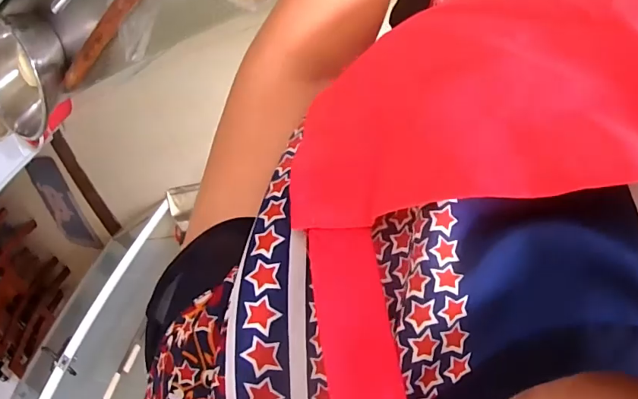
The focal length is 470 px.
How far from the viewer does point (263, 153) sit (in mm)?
248

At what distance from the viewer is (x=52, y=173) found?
264.6 cm

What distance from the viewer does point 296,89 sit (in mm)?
274

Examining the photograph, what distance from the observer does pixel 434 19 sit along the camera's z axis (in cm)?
20.9

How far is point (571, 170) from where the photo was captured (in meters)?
0.136

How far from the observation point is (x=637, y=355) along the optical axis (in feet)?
0.325

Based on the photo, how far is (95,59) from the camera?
2.263ft

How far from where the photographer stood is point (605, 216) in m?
0.133

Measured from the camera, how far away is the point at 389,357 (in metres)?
0.140

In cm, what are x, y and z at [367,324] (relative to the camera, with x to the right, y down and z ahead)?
(1.4, 4.0, 14.8)
